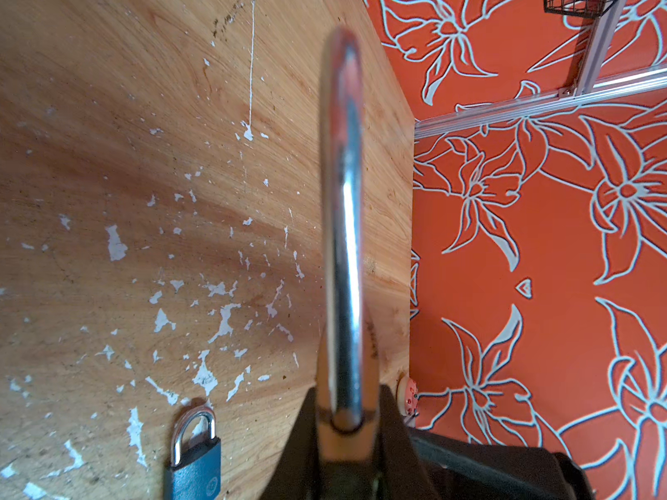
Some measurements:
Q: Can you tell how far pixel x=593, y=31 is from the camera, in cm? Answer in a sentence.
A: From the viewpoint of this photo, pixel x=593, y=31 is 49.5cm away.
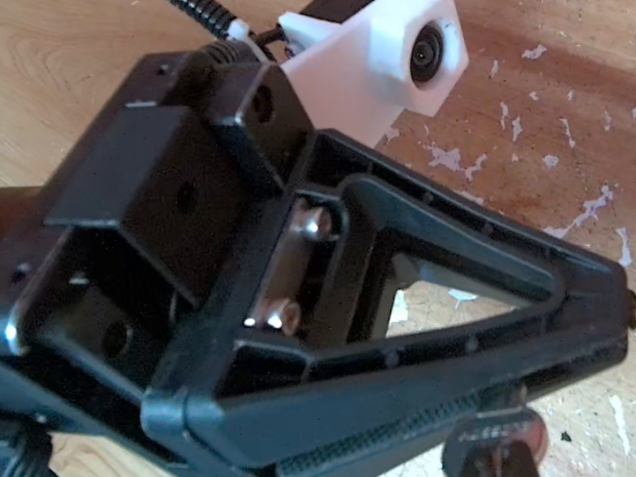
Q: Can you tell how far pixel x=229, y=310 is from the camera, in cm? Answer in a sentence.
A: From the viewpoint of this photo, pixel x=229, y=310 is 12.6cm away.
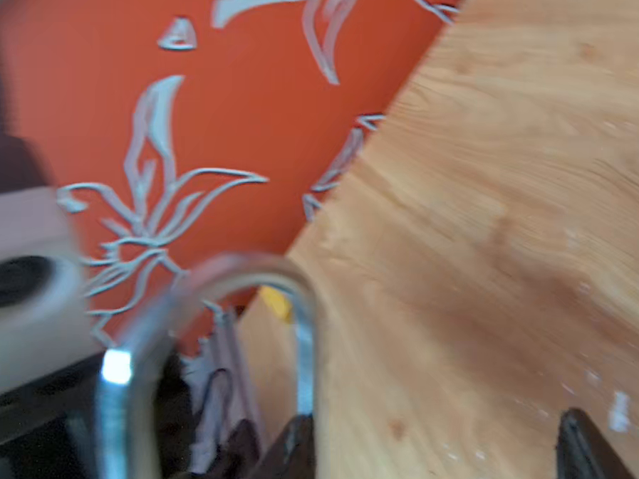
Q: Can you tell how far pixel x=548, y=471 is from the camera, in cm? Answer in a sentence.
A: From the viewpoint of this photo, pixel x=548, y=471 is 27.8cm away.
